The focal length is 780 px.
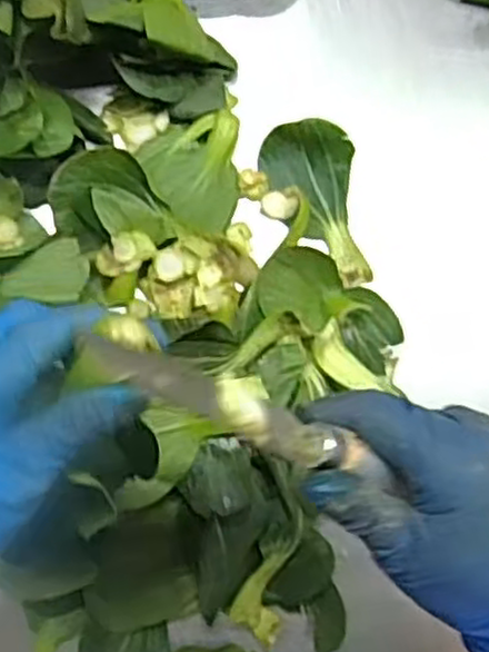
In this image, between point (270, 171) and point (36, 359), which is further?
point (270, 171)

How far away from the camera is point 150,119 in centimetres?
48.7

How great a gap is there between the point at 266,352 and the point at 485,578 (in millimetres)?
182

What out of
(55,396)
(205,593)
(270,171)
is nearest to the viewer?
(55,396)

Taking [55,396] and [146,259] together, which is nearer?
[55,396]

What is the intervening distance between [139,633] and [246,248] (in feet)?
0.743

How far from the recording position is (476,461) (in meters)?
0.305

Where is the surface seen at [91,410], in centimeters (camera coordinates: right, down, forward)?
(-5.6, 3.0, 28.6)

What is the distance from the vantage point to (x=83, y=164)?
460mm

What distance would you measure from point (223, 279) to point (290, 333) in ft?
0.170

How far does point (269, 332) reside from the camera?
1.501 ft

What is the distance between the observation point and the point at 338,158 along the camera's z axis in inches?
19.50

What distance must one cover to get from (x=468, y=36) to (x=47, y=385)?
0.399m

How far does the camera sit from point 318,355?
1.529 ft

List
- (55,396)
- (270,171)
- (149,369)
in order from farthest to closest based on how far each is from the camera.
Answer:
1. (270,171)
2. (55,396)
3. (149,369)

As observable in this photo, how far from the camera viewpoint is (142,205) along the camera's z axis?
465 mm

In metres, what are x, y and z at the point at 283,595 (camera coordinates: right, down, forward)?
(0.021, 0.149, 0.467)

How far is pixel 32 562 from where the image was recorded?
1.436 ft

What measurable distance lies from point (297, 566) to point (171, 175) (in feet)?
0.774

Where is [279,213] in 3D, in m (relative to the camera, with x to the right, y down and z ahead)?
(0.022, -0.072, 0.495)

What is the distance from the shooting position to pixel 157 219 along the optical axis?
1.530 feet

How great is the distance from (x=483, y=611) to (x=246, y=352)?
0.183 metres

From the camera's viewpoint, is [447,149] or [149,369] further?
[447,149]
